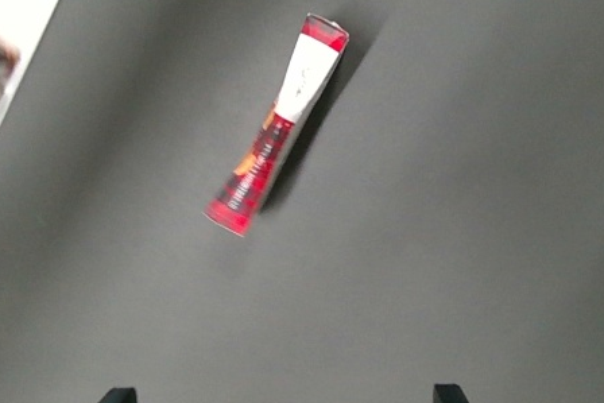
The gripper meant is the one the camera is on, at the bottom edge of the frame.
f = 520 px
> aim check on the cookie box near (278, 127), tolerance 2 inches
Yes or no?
No.
